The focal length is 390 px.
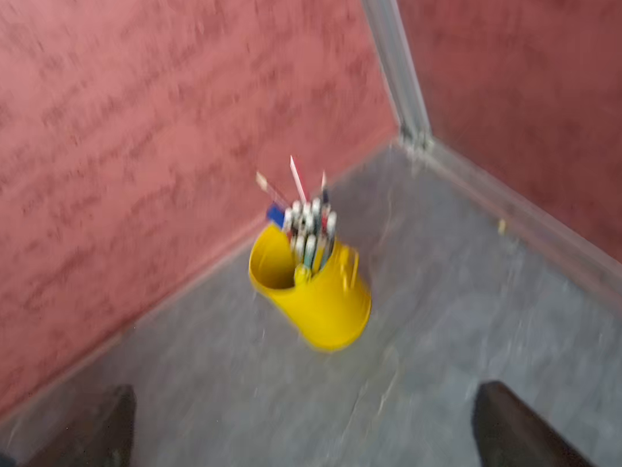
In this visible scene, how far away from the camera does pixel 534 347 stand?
365 mm

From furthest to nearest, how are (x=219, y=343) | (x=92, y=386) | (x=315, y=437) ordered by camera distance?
1. (x=92, y=386)
2. (x=219, y=343)
3. (x=315, y=437)

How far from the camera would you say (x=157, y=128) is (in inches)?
18.74

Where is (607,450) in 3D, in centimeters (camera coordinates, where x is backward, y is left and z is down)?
(-31.0, -21.7, 14.6)

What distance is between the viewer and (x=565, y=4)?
0.916 feet

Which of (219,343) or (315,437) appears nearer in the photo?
(315,437)

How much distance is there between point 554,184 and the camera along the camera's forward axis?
42.3 centimetres

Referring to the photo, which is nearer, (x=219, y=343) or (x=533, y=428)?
(x=533, y=428)

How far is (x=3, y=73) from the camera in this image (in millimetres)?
379

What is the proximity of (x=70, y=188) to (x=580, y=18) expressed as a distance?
55.0 cm

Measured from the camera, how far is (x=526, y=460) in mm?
81

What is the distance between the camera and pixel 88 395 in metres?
0.546

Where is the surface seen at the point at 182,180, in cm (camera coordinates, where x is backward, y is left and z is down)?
(-53.3, 18.1, -7.1)

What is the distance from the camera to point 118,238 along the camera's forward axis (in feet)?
1.782

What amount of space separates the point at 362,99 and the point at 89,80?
0.370 metres

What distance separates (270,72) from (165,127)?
153 millimetres

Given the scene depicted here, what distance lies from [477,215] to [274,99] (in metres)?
0.295

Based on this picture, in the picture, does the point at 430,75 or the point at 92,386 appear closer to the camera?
the point at 430,75

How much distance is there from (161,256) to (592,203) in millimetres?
548

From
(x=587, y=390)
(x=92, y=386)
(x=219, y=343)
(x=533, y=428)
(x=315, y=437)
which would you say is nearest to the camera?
(x=533, y=428)

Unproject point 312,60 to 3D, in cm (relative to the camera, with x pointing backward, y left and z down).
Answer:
(-51.0, -0.1, -22.3)

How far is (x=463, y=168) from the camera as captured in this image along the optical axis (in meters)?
0.539

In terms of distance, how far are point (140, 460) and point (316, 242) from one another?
1.109 ft
